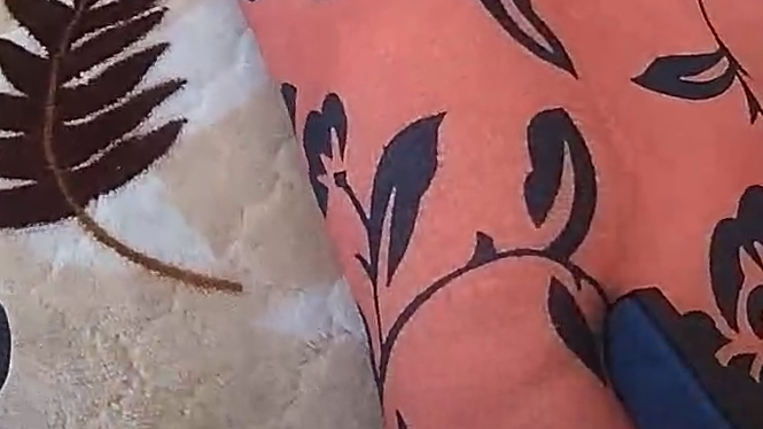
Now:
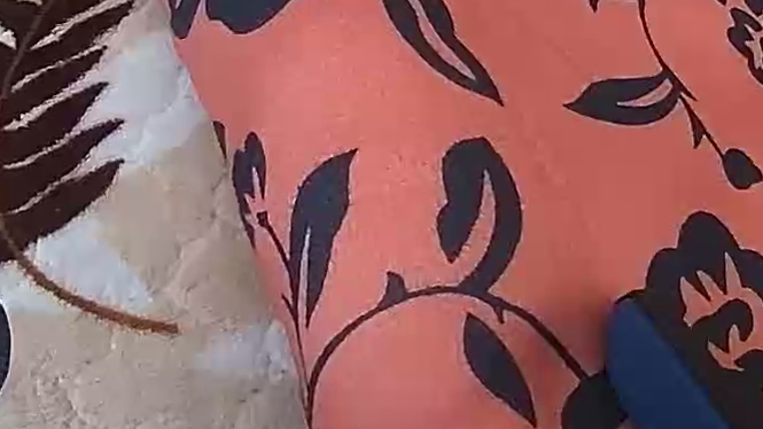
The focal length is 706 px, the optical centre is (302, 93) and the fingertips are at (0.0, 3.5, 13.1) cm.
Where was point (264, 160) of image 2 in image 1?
[345, 120]
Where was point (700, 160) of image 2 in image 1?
[756, 135]
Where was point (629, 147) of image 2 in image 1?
[692, 121]
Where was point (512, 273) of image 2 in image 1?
[590, 240]
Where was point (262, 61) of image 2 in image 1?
[343, 24]
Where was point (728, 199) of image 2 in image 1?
out of view
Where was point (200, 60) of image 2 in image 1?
[271, 22]
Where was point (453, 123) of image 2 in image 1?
[536, 92]
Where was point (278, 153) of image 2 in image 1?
[361, 113]
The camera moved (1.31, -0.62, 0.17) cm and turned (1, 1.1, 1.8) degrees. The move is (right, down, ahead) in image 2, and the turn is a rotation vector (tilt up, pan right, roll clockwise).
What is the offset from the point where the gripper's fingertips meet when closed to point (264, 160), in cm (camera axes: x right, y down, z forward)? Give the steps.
Same point in image 1: (345, 120)
Lens distortion: small
With the camera's turn undone = (345, 120) rotated by (-1, -1.1, -1.8) degrees = (332, 131)
Shift in x = 332 - 264 = 68 px
Pixels from centre = 332 - 302 = 30 px
Depth = (focal length × move right - pixels from centre × move ahead) / shift = (706 × 1.31 - 30 × 0.17) / 68 = (924.86 - 5.1) / 68 = 919.76 / 68 = 13.5 cm
Right of the camera = (x - centre x) × depth / focal length = (264 - 302) × 13.5 / 706 = -0.7 cm
Down from the camera = (y - centre y) × depth / focal length = (160 - 93) × 13.5 / 706 = 1.3 cm
Offset = (right, down, depth) - fingertips = (-0.7, 1.3, 13.5) - (0.0, 3.5, 13.1) = (-0.7, -2.2, 0.4) cm
Between the fingers? no
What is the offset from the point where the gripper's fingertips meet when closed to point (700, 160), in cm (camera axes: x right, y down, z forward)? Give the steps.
Same point in image 1: (756, 135)
Lens distortion: too large to triangulate
Depth by eye ≈ 13.4 cm
Right of the camera ≈ 8.6 cm
Down from the camera ≈ 1.4 cm
Offset = (right, down, depth) - fingertips = (8.6, 1.4, 13.4) - (0.0, 3.5, 13.1) = (8.6, -2.1, 0.3) cm
Between the fingers? no
